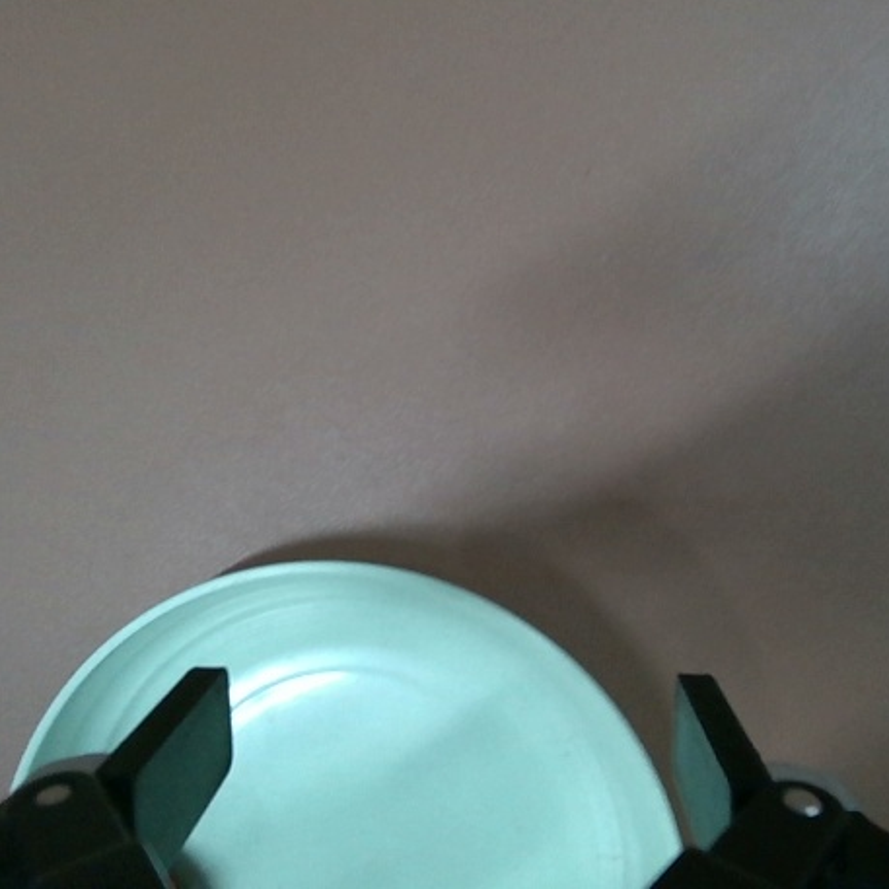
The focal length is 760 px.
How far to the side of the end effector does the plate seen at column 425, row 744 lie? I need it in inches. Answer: left 0.5
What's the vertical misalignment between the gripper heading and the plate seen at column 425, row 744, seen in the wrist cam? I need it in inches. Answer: down 1.5
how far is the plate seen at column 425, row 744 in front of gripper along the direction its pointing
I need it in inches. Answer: 2.4
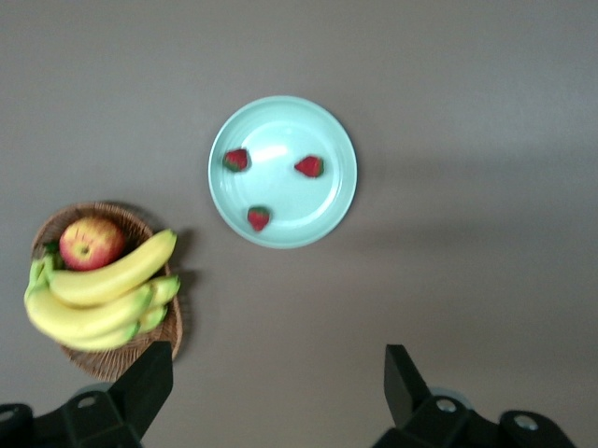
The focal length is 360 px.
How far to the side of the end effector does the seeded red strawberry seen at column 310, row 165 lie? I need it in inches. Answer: right 0.8
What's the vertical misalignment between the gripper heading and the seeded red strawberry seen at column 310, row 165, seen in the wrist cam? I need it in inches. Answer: up 4.6
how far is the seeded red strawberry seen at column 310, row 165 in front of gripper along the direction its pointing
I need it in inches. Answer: 12.7
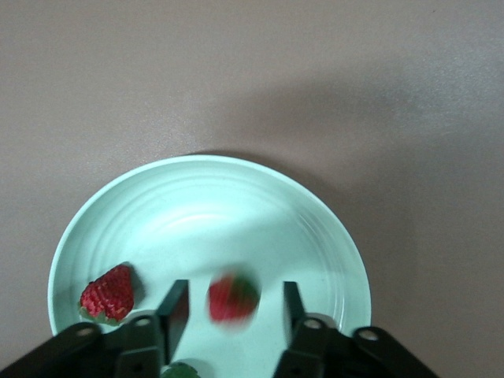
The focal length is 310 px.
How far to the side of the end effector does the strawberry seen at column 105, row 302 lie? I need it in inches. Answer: left 3.1
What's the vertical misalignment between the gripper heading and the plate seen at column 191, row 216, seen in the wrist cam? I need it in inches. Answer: up 1.7
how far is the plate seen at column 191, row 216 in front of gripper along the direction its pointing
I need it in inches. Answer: 1.5
